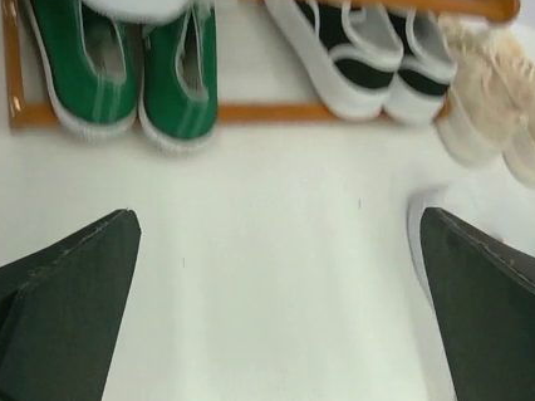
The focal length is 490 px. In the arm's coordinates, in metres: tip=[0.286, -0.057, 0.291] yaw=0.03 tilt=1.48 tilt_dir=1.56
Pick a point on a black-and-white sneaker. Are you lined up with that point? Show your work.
Black-and-white sneaker: at (347, 47)
Where the gripper would land if lowered straight down: (129, 377)
Gap right in the image ≈ 0.149 m
Gap up in the image ≈ 0.306 m
Image right, in the arm's axes = (cos(yaw), sin(yaw)) = (cos(0.03), sin(0.03)) = (1.000, 0.030)
Image up, in the arm's axes = (-sin(yaw), cos(yaw)) = (-0.030, 1.000)
Move = gap right × image right + gap up × image up = 0.149 × (1.000, 0.030) + 0.306 × (-0.030, 1.000) = (0.140, 0.310) m
Target = tip + move = (0.286, -0.057) + (0.140, 0.310) = (0.426, 0.253) m
Distance to move = √(0.140² + 0.310²) = 0.340 m
Lined up (within 0.02 m)? 0.340 ≥ 0.02, so no
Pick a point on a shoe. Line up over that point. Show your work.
Shoe: at (84, 49)
Where the gripper would land if lowered straight down: (129, 377)
Gap right in the image ≈ -0.085 m
Gap up in the image ≈ 0.210 m
Image right, in the arm's axes = (cos(yaw), sin(yaw)) = (cos(0.03), sin(0.03)) = (1.000, 0.030)
Image up, in the arm's axes = (-sin(yaw), cos(yaw)) = (-0.030, 1.000)
Move = gap right × image right + gap up × image up = -0.085 × (1.000, 0.030) + 0.210 × (-0.030, 1.000) = (-0.091, 0.207) m
Target = tip + move = (0.286, -0.057) + (-0.091, 0.207) = (0.195, 0.150) m
Distance to move = √((-0.091)² + 0.207²) = 0.226 m
Lined up to begin with (within 0.02 m)? 0.226 ≥ 0.02, so no
